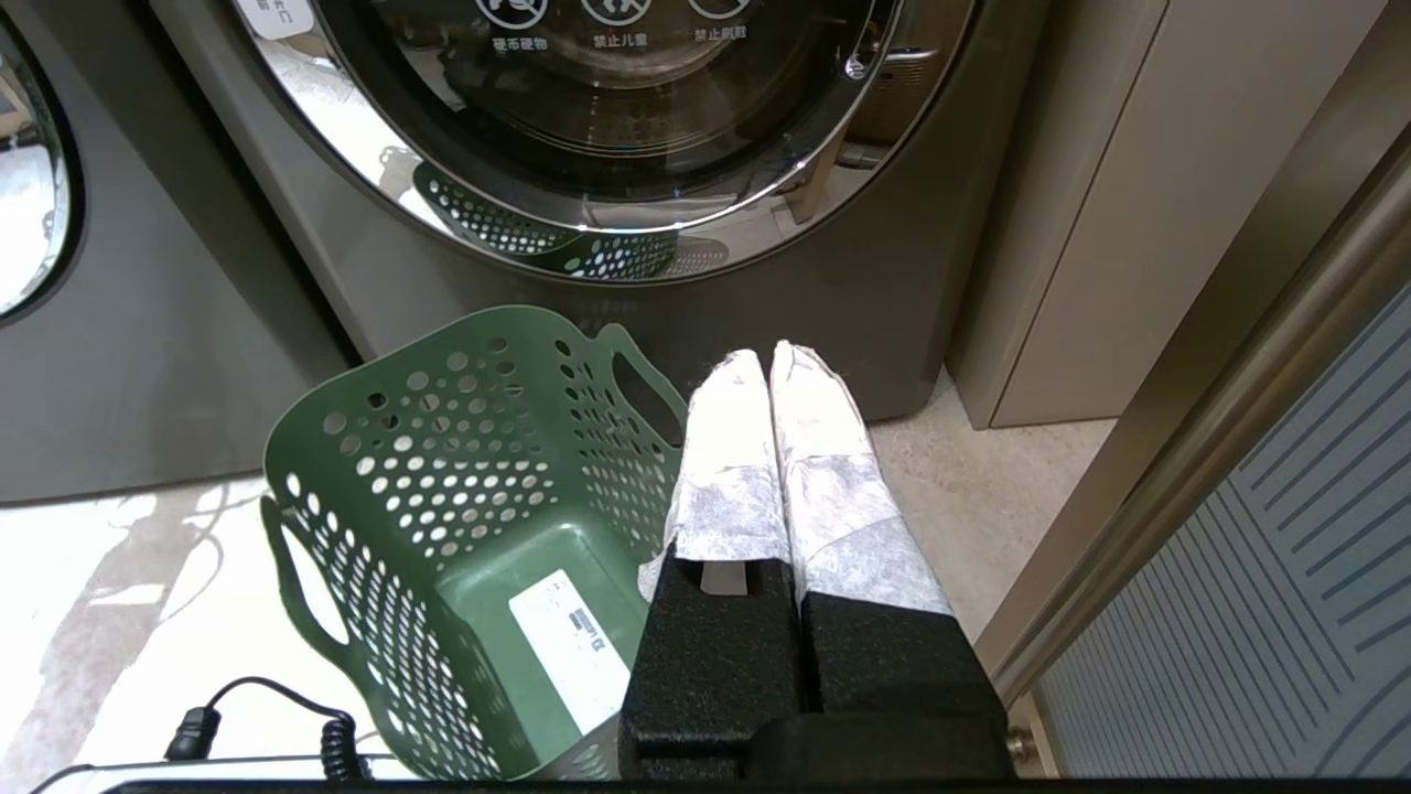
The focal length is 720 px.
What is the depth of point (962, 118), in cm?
56.9
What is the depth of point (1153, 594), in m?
0.407
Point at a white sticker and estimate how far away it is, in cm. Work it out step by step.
Pixel: (570, 643)
Edges: (544, 668), (604, 632)
Size in the image = sqrt((604 - 544)**2 + (668 - 632)**2) = 70 px
True size ~ 6.8 cm
Depth = focal length * true size / size in the image = 720 * 6.8 / 70 = 69.9 cm
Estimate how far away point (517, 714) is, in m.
0.693
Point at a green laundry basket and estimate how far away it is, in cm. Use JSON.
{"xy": [472, 470], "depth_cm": 72.4}
